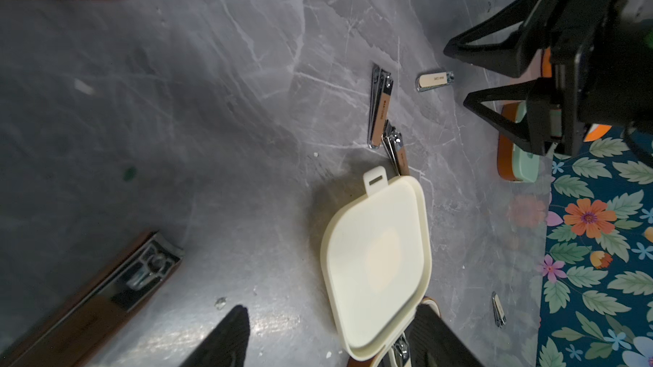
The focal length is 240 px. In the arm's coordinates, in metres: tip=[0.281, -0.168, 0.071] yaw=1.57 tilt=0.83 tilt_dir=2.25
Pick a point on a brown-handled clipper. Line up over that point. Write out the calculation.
Brown-handled clipper: pixel (94, 299)
Going straight down, the gripper lands at: (270, 274)
Offset right in the picture ~ -0.072 m
Offset up in the picture ~ 0.011 m, ignoring height (the point only appears below the landing spot because of the viewpoint)
Picture right, in the arm's axes = (cos(yaw), sin(yaw)) = (cos(1.57), sin(1.57)) = (0.001, 1.000)
Picture up, in the arm's axes = (-sin(yaw), cos(yaw)) = (-1.000, 0.001)
Move = offset right * picture right + offset up * picture up = -0.072 * (0.001, 1.000) + 0.011 * (-1.000, 0.001) = (-0.011, -0.072) m
New position = tip + move = (0.281, -0.168) + (-0.011, -0.072) = (0.270, -0.240) m
Distance to move = sqrt((-0.011)**2 + (-0.072)**2) = 0.073 m
Lined up before moving (within 0.02 m)? 0.073 >= 0.02, so no
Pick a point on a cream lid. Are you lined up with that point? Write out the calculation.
Cream lid: pixel (376, 257)
Going straight down, the gripper lands at: (270, 274)
Offset right in the picture ~ 0.085 m
Offset up in the picture ~ -0.007 m, ignoring height (the point only appears above the landing spot because of the viewpoint)
Picture right, in the arm's axes = (cos(yaw), sin(yaw)) = (cos(1.57), sin(1.57)) = (0.001, 1.000)
Picture up, in the arm's axes = (-sin(yaw), cos(yaw)) = (-1.000, 0.001)
Move = offset right * picture right + offset up * picture up = 0.085 * (0.001, 1.000) + (-0.007) * (-1.000, 0.001) = (0.007, 0.085) m
New position = tip + move = (0.281, -0.168) + (0.007, 0.085) = (0.288, -0.083) m
Distance to move = sqrt(0.007**2 + 0.085**2) = 0.085 m
Lined up (within 0.02 m)? 0.085 >= 0.02, so no
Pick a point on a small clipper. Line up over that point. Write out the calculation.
Small clipper: pixel (499, 310)
Going straight down, the gripper lands at: (270, 274)
Offset right in the picture ~ 0.375 m
Offset up in the picture ~ -0.140 m
Picture right, in the arm's axes = (cos(yaw), sin(yaw)) = (cos(1.57), sin(1.57)) = (0.001, 1.000)
Picture up, in the arm's axes = (-sin(yaw), cos(yaw)) = (-1.000, 0.001)
Move = offset right * picture right + offset up * picture up = 0.375 * (0.001, 1.000) + (-0.140) * (-1.000, 0.001) = (0.140, 0.375) m
New position = tip + move = (0.281, -0.168) + (0.140, 0.375) = (0.421, 0.207) m
Distance to move = sqrt(0.140**2 + 0.375**2) = 0.400 m
Lined up before moving (within 0.02 m)? 0.400 >= 0.02, so no
